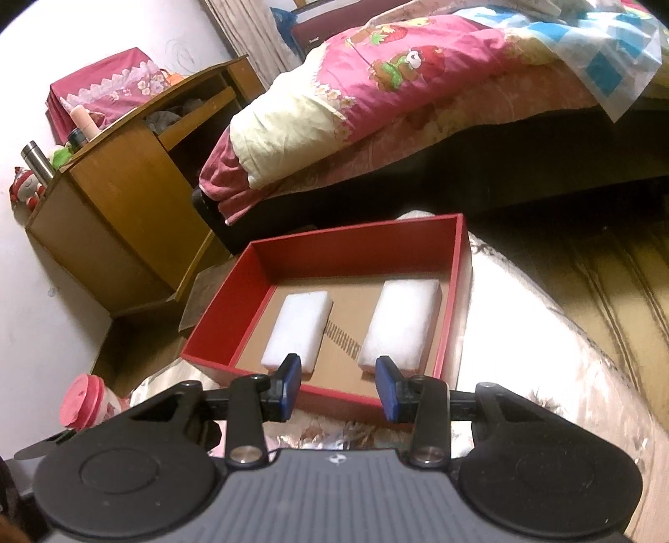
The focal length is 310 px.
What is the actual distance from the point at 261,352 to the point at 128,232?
62.1 cm

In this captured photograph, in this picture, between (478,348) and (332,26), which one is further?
(332,26)

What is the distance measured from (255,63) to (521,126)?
2.526m

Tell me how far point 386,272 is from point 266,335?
170mm

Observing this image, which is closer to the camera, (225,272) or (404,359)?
(404,359)

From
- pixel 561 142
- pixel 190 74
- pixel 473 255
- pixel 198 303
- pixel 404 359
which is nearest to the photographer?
pixel 404 359

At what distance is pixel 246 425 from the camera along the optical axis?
6.7 centimetres

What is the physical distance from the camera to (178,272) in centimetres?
86.4

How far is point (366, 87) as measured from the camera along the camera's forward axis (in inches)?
14.06

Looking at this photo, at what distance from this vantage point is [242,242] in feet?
1.872

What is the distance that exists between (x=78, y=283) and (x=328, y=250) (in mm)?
1082

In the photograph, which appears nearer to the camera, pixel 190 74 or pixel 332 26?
pixel 190 74

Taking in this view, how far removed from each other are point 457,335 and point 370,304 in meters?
0.128

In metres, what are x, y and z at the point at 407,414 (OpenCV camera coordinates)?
(0.022, 0.039, 0.090)

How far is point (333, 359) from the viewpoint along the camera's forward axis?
12.52 inches

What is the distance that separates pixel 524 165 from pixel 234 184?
0.491 metres

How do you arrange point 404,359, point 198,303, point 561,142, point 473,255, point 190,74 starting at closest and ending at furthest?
point 404,359 < point 473,255 < point 561,142 < point 198,303 < point 190,74

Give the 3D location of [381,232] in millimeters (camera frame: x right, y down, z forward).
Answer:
(46, -62, 324)

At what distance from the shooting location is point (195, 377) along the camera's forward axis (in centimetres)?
39.0

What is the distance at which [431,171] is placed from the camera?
45.0 cm

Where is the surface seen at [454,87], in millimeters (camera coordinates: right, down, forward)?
(158, -276, 334)

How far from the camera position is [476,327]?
0.274m

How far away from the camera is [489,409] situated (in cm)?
7.3
